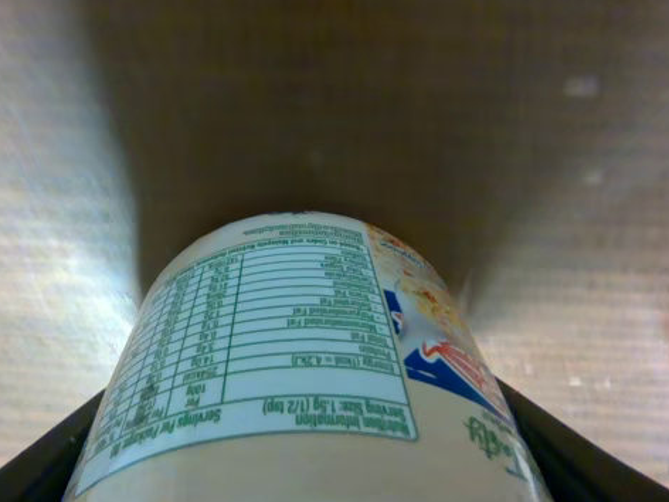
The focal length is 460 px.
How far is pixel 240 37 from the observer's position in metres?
0.070

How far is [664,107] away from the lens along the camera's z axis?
3.23 inches

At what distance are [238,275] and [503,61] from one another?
0.177ft

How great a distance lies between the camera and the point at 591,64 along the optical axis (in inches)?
3.03

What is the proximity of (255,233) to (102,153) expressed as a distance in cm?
3.1

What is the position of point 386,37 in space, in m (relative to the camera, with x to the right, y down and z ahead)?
(0.008, -0.033, 0.072)

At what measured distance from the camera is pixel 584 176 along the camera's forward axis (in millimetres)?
89

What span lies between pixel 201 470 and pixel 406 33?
0.067 meters

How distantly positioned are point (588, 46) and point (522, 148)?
0.058 ft

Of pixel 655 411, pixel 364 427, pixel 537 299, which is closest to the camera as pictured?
pixel 364 427

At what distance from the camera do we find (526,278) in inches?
4.00

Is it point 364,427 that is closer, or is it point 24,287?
point 364,427

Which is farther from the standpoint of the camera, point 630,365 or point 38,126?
point 630,365

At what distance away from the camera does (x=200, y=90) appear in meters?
0.074

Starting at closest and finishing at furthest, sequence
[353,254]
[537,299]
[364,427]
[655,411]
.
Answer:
[364,427] < [353,254] < [537,299] < [655,411]

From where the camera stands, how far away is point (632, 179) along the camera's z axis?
0.090 metres

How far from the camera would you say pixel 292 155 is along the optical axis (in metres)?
0.082

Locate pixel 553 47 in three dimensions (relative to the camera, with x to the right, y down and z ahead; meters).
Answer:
(0.034, -0.032, 0.075)

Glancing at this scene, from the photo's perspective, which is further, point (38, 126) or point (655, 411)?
point (655, 411)

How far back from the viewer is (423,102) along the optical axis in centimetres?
7.8

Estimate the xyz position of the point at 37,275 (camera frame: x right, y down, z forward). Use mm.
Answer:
(-64, 5, 93)

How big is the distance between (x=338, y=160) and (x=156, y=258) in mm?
43
